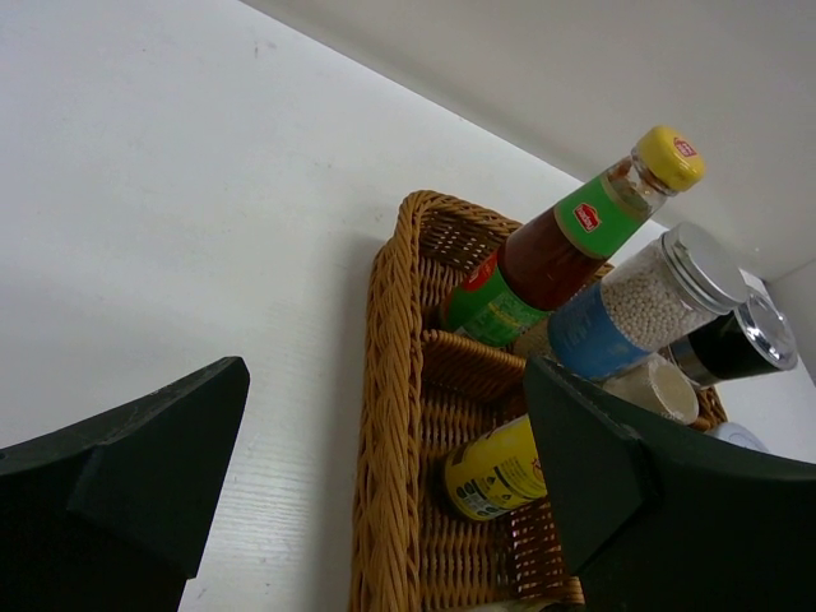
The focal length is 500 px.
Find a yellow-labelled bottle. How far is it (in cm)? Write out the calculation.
Position in the image: (491, 474)
Edges: (478, 439), (509, 510)
Apparent size = √((509 − 478)² + (510 − 439)²) = 77 px
Actual size ≈ 3.9 cm
Depth = focal length × actual size ÷ apparent size = 500 × 3.9 ÷ 77 = 25.3 cm
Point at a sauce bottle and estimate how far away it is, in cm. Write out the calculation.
Position in the image: (553, 254)
Edges: (545, 212), (597, 269)
Apparent size = √((597 − 545)² + (269 − 212)²) = 77 px
Actual size ≈ 4.2 cm
Depth = focal length × actual size ÷ apparent size = 500 × 4.2 ÷ 77 = 27.3 cm
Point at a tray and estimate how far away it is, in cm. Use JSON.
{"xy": [437, 389], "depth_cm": 33.7}
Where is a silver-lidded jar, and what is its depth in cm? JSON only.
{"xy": [746, 343], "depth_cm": 31.1}
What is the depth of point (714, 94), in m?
0.557
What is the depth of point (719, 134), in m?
0.598
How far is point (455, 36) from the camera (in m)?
0.518
